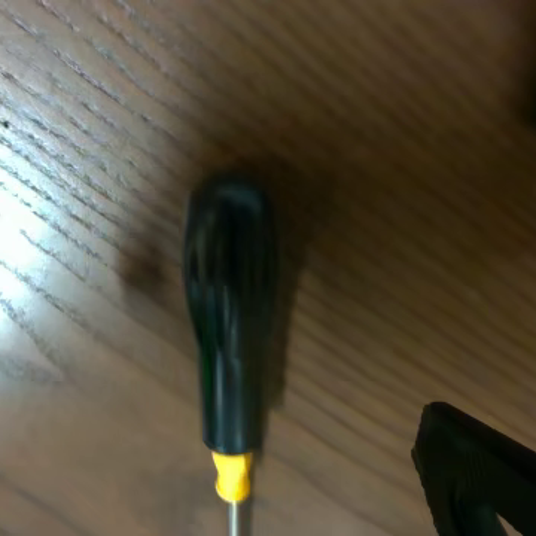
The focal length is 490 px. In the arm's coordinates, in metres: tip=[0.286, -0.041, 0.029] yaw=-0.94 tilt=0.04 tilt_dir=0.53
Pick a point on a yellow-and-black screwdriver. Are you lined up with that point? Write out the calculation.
Yellow-and-black screwdriver: at (230, 255)
Going straight down, the gripper lands at: (197, 358)
Offset right in the picture ≈ 0.007 m
Offset up in the picture ≈ 0.028 m
Picture right, in the arm's axes = (cos(yaw), sin(yaw)) = (cos(-0.94), sin(-0.94)) = (0.590, -0.808)
Picture up, in the arm's axes = (-sin(yaw), cos(yaw)) = (0.808, 0.590)
Move = offset right · picture right + offset up · picture up = 0.007 · (0.590, -0.808) + 0.028 · (0.808, 0.590) = (0.027, 0.011) m
New position = tip + move = (0.286, -0.041) + (0.027, 0.011) = (0.313, -0.030) m
Length of the move = √(0.027² + 0.011²) = 0.029 m
Lined up (within 0.02 m)? 0.029 ≥ 0.02, so no
